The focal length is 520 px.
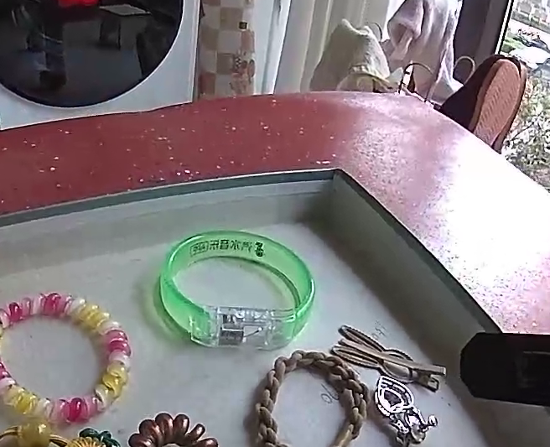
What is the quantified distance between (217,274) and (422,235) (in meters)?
0.16

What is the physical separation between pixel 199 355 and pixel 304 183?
0.434 feet

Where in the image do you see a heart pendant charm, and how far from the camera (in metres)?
(402, 412), 0.209 metres

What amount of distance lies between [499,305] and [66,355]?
10.02 inches

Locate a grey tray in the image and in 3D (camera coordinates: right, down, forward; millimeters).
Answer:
(417, 284), at (77, 29, 269)

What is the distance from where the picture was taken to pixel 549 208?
1.480 ft

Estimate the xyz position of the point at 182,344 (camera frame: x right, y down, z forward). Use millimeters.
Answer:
(-40, 52, 217)

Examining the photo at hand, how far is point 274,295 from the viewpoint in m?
0.26

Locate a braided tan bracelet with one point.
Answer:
(309, 413)

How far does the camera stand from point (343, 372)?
0.709ft

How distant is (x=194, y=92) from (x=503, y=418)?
4.094 feet

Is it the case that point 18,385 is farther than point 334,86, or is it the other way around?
point 334,86

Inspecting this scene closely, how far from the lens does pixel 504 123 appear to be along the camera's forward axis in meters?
0.86

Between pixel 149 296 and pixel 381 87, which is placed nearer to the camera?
pixel 149 296

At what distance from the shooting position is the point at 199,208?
27.6 cm

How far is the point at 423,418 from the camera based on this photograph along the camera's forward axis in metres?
0.21

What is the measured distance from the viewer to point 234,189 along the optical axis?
28.4cm

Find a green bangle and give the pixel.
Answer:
(238, 298)

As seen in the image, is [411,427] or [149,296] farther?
[149,296]

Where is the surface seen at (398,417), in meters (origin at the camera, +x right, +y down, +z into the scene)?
(0.056, 0.078, 0.206)

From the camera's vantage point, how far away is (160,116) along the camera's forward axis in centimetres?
42.0
